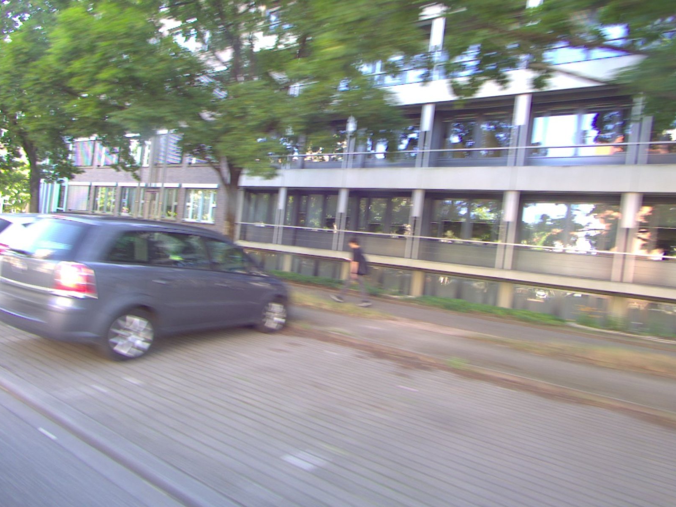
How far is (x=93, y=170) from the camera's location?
3385 cm

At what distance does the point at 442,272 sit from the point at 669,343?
8972mm

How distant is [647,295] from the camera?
13340 millimetres

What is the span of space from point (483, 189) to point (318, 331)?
11.4 m

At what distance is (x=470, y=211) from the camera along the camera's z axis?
1789 cm

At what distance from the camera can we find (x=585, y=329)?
426 inches

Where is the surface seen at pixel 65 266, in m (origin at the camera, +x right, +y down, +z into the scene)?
(-2.77, 0.13, 4.22)

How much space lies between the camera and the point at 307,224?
2228 centimetres

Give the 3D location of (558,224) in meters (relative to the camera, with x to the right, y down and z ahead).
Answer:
(8.47, -1.07, 16.04)

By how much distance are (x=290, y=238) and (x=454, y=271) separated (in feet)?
31.5

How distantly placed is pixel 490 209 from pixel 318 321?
38.9ft

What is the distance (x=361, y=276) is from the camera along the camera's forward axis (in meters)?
11.0

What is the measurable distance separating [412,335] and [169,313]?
4456 mm

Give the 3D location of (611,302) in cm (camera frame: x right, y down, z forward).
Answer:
(972, 168, 1479)

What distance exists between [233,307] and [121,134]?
684cm

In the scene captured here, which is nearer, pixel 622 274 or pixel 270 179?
pixel 270 179

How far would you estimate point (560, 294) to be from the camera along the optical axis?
15755 mm

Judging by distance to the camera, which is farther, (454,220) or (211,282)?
(454,220)

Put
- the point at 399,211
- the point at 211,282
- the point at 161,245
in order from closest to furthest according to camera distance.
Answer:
the point at 211,282 → the point at 161,245 → the point at 399,211

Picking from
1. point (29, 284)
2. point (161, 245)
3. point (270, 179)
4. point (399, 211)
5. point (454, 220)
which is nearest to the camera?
point (29, 284)

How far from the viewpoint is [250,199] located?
2472cm

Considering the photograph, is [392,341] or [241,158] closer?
[392,341]

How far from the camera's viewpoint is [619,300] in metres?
14.7
